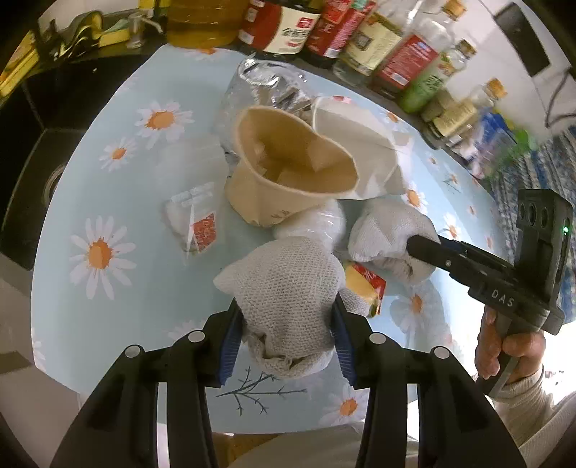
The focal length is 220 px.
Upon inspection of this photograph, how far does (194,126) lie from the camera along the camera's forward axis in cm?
17.7

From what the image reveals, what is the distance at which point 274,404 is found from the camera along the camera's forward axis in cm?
14.1

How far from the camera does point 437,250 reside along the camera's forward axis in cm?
15.1

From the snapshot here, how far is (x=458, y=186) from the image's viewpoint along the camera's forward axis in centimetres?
33.4

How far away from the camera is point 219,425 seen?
12.2 cm

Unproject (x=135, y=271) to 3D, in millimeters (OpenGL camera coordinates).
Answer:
(-112, -23, -132)

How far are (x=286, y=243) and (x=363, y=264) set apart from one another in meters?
0.109

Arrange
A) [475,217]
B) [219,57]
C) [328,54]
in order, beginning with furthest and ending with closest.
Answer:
[475,217] > [328,54] > [219,57]

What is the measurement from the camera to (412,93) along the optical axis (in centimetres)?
29.3

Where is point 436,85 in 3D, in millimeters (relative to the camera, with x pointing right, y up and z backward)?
(261, 274, -256)

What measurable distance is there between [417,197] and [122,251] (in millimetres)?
331

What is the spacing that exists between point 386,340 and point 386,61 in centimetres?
38.6

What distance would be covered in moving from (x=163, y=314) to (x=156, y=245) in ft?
0.164

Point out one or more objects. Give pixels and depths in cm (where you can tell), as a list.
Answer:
- white paper cup (356, 143): 14.1 cm
- yellow-red wrapper (363, 288): 16.9 cm
- small sachet (195, 222): 11.9 cm
- crushed tan paper cup (288, 169): 13.3 cm
- black sink (47, 143)
- cloth (284, 288): 10.1 cm

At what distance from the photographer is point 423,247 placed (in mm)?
160

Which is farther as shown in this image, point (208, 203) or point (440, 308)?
point (440, 308)

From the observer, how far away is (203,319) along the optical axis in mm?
143

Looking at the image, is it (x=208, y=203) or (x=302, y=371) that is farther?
(x=208, y=203)
